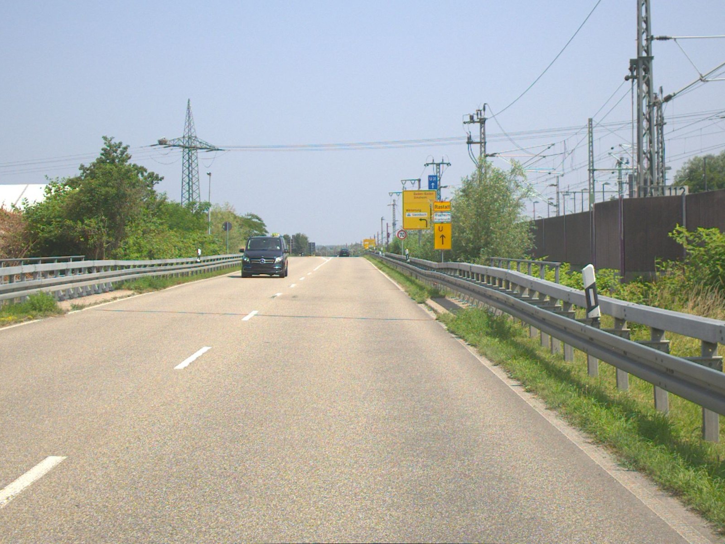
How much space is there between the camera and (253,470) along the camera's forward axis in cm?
1062

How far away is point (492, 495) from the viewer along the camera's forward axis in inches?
379

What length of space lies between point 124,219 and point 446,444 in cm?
4226

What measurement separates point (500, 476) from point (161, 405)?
517cm

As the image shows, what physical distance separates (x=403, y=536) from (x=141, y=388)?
8574 mm

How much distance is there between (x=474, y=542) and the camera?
8.17m

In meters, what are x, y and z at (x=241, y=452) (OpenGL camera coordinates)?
(-0.90, -1.33, -11.49)

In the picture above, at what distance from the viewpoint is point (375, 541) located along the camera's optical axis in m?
8.17

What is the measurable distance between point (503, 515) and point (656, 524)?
864mm

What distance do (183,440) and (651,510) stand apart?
14.7ft

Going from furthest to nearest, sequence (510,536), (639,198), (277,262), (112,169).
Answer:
(277,262), (112,169), (639,198), (510,536)

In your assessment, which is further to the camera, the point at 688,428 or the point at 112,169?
the point at 112,169

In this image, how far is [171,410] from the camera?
47.2 feet

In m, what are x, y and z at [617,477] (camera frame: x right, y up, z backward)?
(1.70, -1.35, -10.32)

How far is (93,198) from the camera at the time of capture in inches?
2068

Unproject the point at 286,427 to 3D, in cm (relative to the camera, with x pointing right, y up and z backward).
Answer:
(-65, -130, -1312)

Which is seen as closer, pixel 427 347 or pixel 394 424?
pixel 394 424

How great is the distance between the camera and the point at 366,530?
8.44m

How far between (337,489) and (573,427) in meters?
3.91

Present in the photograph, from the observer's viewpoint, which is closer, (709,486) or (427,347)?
(709,486)

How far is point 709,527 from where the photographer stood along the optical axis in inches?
338

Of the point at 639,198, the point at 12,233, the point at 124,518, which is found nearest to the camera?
the point at 124,518

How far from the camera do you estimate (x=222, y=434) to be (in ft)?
41.4
